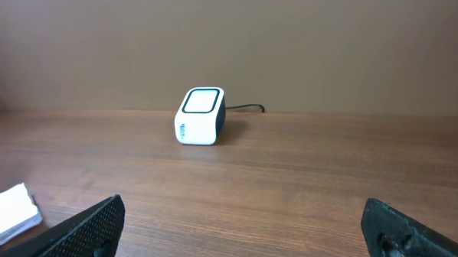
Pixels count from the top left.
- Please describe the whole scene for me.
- A white, rounded boxy device with a dark outline on its top sits on a brown wooden surface in front of a plain wall, with a dark cable behind it. Part of another white object shows at the left edge. Two dark gripper fingers reach in from the bottom corners.
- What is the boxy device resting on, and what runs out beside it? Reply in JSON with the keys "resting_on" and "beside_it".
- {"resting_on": "brown wooden surface", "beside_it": "dark cable"}
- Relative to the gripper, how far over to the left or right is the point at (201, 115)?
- Left: 8.8 cm.
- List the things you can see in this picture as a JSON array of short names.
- ["white boxy device", "dark cable", "white object at the left edge", "brown wooden surface", "plain wall", "two dark gripper fingers"]
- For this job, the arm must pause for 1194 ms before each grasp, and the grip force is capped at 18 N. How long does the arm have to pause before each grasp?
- The arm has to pause for 1194 ms before each grasp.
